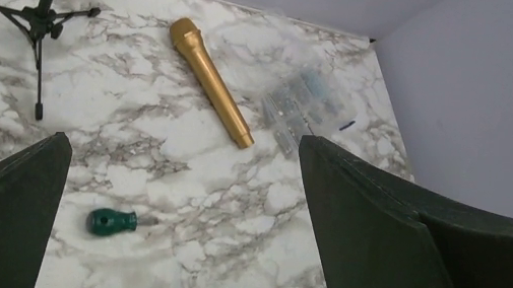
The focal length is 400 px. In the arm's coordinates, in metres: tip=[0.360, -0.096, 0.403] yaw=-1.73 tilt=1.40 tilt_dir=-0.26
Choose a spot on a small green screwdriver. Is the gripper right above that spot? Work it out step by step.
Small green screwdriver: at (105, 222)
Spot straight below the gripper: (23, 255)
Offset right in the picture ≈ 0.079 m
Offset up in the picture ≈ 0.039 m
Picture right, in the arm's axes = (cos(yaw), sin(yaw)) = (cos(-1.73), sin(-1.73)) = (-0.159, -0.987)
Picture up, in the arm's axes = (-sin(yaw), cos(yaw)) = (0.987, -0.159)
Move = offset right · picture right + offset up · picture up = 0.079 · (-0.159, -0.987) + 0.039 · (0.987, -0.159) = (0.026, -0.084) m
Target = tip + move = (0.360, -0.096) + (0.026, -0.084) = (0.386, -0.180) m
Length of the move = √(0.026² + (-0.084)²) = 0.088 m
Lined up (within 0.02 m)? 0.088 ≥ 0.02, so no
